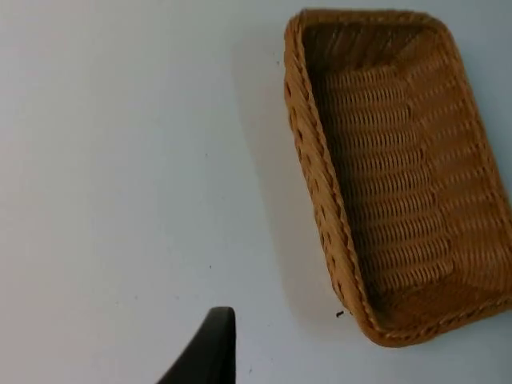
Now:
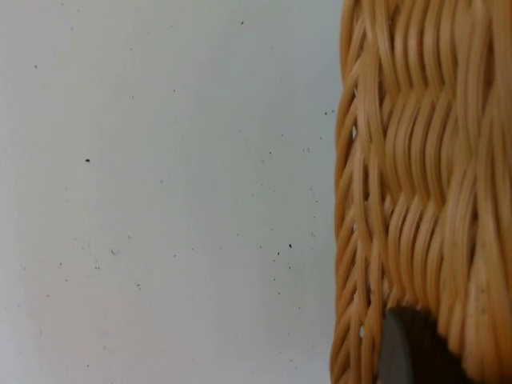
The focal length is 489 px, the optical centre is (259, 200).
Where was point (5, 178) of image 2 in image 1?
[184, 160]
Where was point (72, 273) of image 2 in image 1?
[218, 205]
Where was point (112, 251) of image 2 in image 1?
[235, 195]
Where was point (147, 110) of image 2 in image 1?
[241, 126]
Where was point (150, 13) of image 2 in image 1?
[236, 84]
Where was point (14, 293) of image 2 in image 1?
[193, 214]
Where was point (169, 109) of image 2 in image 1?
[251, 125]
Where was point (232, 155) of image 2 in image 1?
[287, 145]
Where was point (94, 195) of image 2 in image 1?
[222, 167]
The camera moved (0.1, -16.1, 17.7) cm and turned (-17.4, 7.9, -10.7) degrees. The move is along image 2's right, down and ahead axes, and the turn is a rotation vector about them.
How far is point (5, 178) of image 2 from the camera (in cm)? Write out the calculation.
Same point in image 1: (184, 160)
Lens distortion: small
With the camera's turn undone = (184, 160) rotated by (17.4, -7.9, 10.7) degrees = (129, -24)
Shift in y = -24 - 178 = -202 px
Pixels from centre = -24 - 200 = -224 px
Depth = (focal length × move down - pixels from centre × move ahead) / shift = (489 × (-16.1) - (-224) × 17.7) / (-202) = (-7872.9 - (-3964.8)) / (-202) = -3908.1 / (-202) = 19.3 cm
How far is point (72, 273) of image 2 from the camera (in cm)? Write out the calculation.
Same point in image 1: (218, 205)
Lens distortion: small
With the camera's turn undone = (218, 205) rotated by (17.4, -7.9, 10.7) degrees = (159, 36)
Shift in y = 36 - 273 = -237 px
Pixels from centre = 36 - 200 = -164 px
Depth = (focal length × move down - pixels from centre × move ahead) / shift = (489 × (-16.1) - (-164) × 17.7) / (-237) = (-7872.9 - (-2902.8)) / (-237) = -4970.1 / (-237) = 21.0 cm
